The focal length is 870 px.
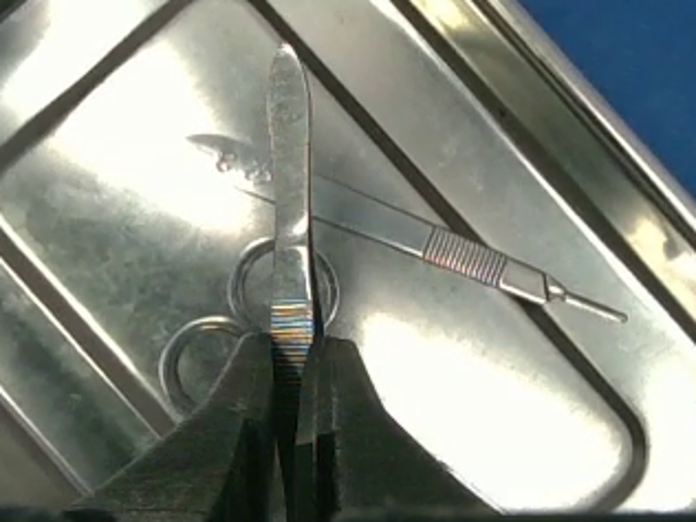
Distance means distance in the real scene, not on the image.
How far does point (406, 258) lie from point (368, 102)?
41 mm

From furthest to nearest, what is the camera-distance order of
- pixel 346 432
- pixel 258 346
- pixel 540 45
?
pixel 540 45 → pixel 258 346 → pixel 346 432

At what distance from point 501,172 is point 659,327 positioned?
2.25 inches

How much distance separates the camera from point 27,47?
0.220 m

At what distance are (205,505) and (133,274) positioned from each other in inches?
5.93

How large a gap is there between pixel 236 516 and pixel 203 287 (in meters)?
0.150

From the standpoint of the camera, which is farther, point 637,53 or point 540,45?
point 637,53

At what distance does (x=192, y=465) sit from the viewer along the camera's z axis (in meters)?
0.089

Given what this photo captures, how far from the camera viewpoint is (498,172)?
0.224 metres

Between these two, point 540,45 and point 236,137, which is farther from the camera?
point 236,137

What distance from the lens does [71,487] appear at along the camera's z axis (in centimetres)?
22.0

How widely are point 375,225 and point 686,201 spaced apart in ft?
0.246

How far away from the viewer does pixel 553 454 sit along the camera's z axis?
0.736 ft

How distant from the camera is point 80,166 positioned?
22.1 centimetres

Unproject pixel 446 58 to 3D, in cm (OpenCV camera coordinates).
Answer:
(2.5, -5.2, 22.3)

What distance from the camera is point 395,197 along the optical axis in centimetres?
22.4

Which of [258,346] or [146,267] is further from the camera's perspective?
[146,267]

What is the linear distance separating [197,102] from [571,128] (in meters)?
0.094

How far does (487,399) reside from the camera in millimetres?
223

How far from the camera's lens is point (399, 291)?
22.3 cm

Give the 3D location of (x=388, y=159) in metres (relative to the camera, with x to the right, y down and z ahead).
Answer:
(0.010, -0.026, 0.224)

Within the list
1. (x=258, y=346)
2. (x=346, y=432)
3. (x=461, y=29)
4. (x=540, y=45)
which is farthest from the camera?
(x=461, y=29)

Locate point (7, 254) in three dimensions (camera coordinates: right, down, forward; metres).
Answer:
(-0.087, -0.002, 0.220)
